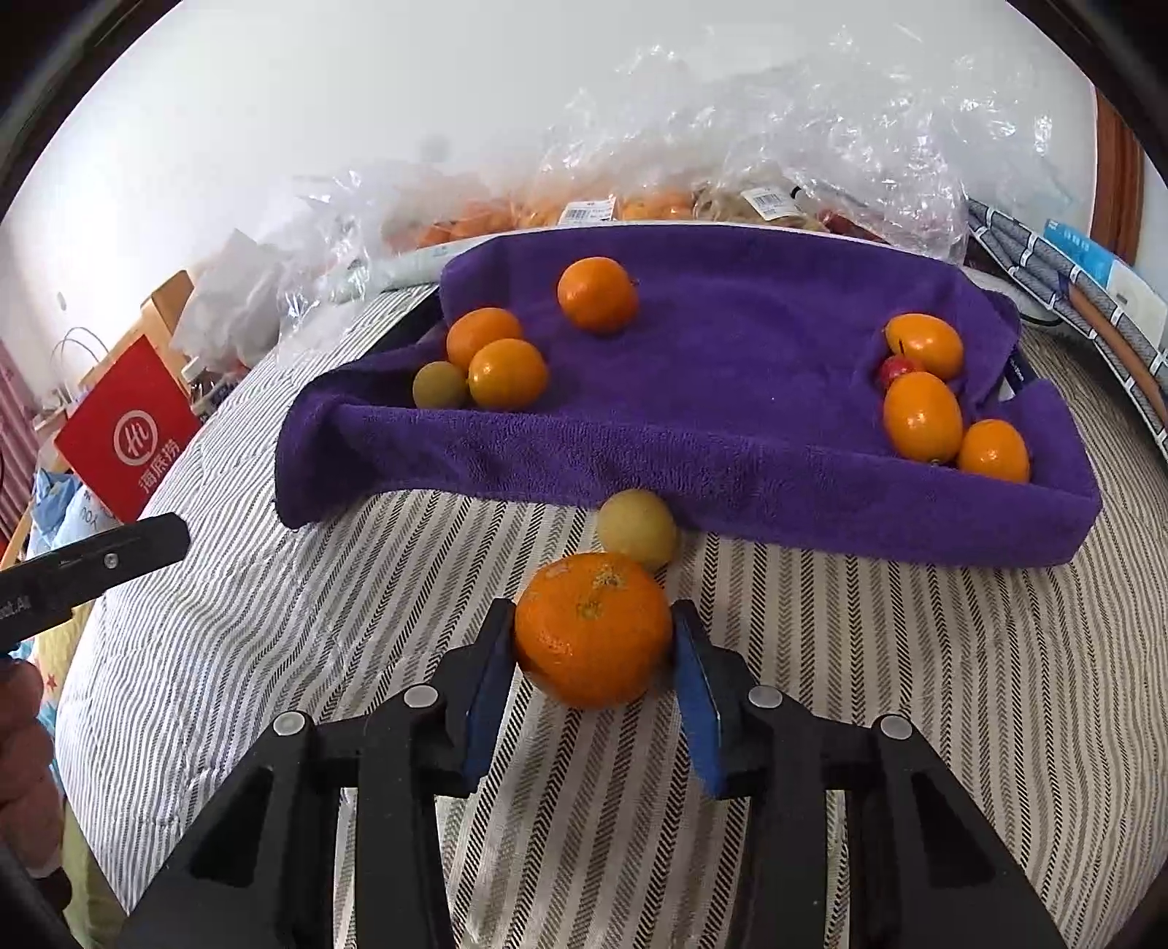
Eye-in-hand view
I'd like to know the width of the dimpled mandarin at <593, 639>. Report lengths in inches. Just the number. 1.5
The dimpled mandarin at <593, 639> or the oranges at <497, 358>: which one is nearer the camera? dimpled mandarin
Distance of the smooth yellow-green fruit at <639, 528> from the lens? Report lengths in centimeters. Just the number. 12.8
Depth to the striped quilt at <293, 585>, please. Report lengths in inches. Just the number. 6.3
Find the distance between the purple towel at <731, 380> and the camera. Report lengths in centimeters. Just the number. 18.7
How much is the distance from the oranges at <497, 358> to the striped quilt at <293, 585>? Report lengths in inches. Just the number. 5.2
